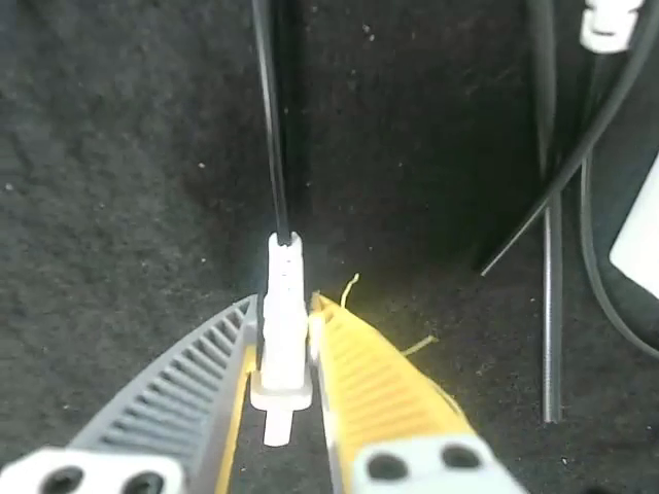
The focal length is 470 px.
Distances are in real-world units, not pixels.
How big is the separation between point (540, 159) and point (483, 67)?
2.6cm

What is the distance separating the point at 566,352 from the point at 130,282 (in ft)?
0.394

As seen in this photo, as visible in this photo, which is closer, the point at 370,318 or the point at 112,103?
the point at 112,103

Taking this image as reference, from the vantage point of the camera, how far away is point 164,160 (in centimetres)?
10.0

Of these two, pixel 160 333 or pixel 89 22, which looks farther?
pixel 160 333

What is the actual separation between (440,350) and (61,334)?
0.101 metres

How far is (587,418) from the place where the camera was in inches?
5.87

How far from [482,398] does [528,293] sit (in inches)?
1.54

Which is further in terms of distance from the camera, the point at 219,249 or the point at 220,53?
the point at 219,249

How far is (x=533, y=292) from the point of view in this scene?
124 millimetres

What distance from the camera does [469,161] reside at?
4.14 inches

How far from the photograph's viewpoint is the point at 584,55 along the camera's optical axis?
9.4 centimetres

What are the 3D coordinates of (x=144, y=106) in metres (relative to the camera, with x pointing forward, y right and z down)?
(0.095, -0.035, -0.027)

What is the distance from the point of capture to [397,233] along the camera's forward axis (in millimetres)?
113

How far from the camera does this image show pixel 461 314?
12.6cm

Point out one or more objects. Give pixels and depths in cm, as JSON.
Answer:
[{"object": "white two-prong plug", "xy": [281, 309], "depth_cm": 11.1}]

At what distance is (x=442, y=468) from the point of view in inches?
2.84

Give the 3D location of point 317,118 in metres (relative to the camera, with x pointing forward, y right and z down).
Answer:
(0.098, 0.000, -0.026)
